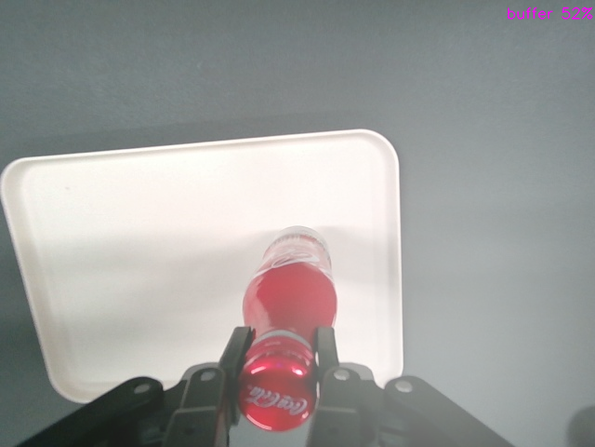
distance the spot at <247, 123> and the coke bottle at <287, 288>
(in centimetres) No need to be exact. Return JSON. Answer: {"answer_cm": 20}
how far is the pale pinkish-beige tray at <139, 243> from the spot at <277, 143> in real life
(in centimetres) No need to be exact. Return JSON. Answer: {"answer_cm": 17}
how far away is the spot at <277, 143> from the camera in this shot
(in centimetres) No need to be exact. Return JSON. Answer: {"answer_cm": 34}
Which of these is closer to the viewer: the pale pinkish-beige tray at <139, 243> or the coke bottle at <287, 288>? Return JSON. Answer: {"answer": "coke bottle"}
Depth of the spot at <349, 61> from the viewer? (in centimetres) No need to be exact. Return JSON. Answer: {"answer_cm": 32}
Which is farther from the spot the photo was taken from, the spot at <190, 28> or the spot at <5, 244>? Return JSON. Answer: {"answer": "spot at <5, 244>"}
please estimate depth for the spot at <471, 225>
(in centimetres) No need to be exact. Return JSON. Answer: {"answer_cm": 35}
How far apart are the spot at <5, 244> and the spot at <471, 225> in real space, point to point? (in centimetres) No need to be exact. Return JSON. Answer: {"answer_cm": 47}
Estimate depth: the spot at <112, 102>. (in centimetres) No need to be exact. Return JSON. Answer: {"answer_cm": 33}
